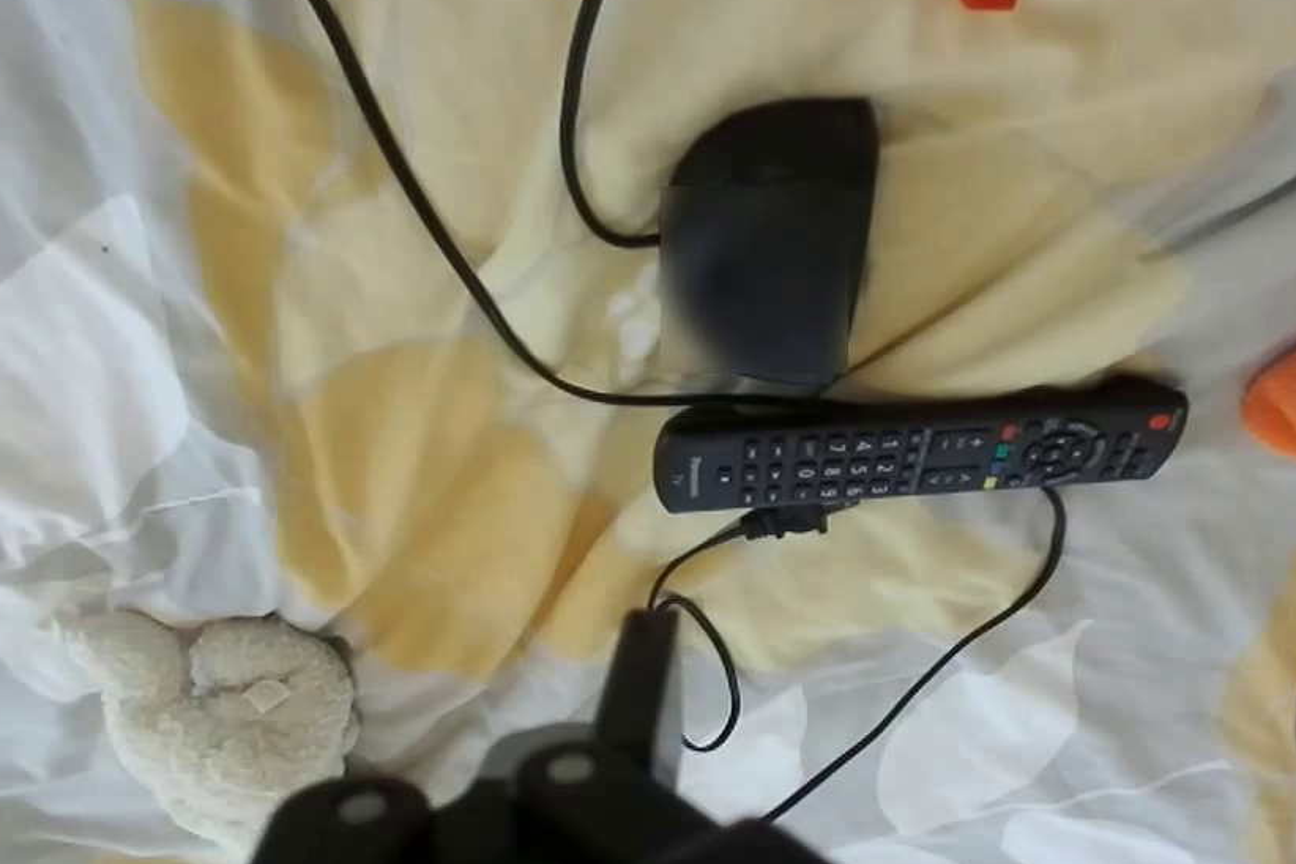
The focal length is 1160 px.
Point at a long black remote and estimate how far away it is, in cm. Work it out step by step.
Location: (823, 453)
Opposite edges: (655, 462), (1184, 425)
Size in the image = √((1184 − 655)² + (462 − 425)²) = 530 px
Real size ≈ 21.2 cm
Depth = focal length × real size ÷ size in the image = 1160 × 21.2 ÷ 530 = 46.4 cm
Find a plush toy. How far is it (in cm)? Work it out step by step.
Location: (227, 710)
Opposite edges: (128, 767), (294, 629)
Size in the image = √((294 − 128)² + (767 − 629)²) = 216 px
Real size ≈ 9.9 cm
Depth = focal length × real size ÷ size in the image = 1160 × 9.9 ÷ 216 = 53.2 cm
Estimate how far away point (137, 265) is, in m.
0.403
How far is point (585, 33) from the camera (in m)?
0.340
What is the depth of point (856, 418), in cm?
44.2
